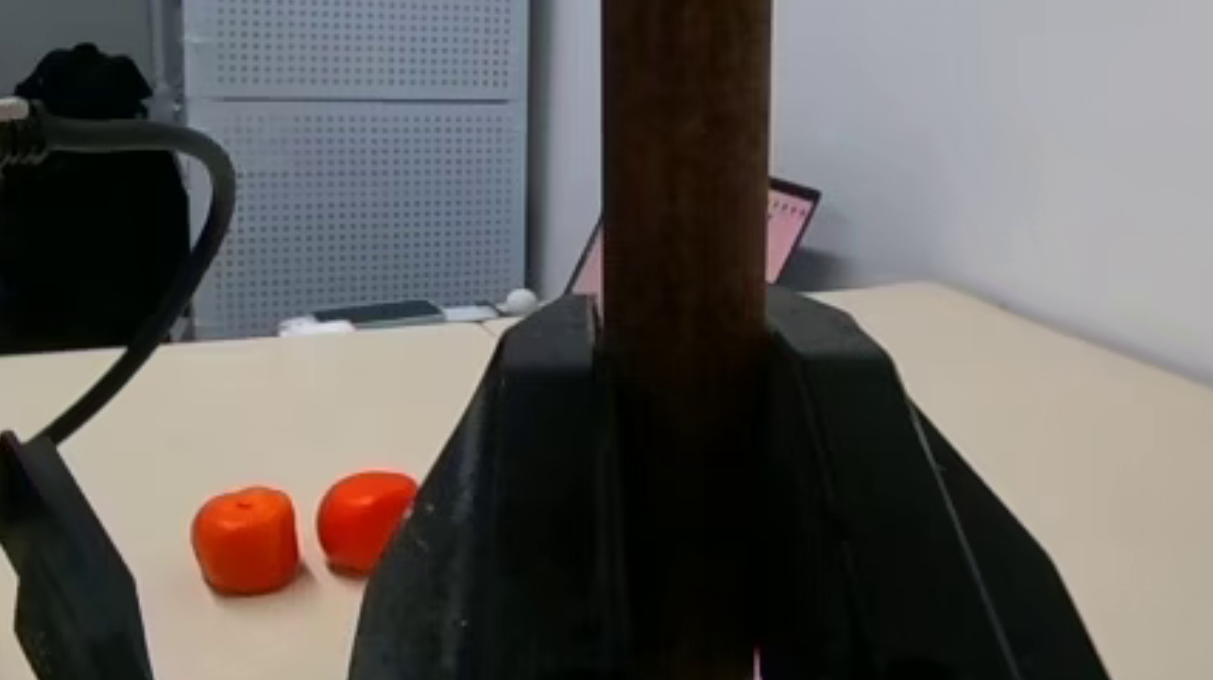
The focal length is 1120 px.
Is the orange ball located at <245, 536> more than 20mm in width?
yep
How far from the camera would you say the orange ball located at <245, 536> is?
around 405mm
